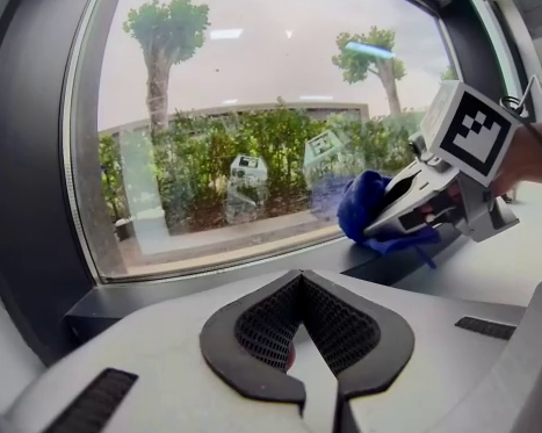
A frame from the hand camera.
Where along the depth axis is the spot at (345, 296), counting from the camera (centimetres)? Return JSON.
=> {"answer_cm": 7.6}
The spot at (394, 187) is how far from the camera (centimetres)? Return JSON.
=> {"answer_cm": 19.1}
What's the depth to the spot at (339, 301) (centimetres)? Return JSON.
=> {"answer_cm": 7.6}
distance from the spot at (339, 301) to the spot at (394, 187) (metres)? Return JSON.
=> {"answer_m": 0.189}
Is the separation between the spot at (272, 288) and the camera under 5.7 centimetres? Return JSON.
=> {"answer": false}
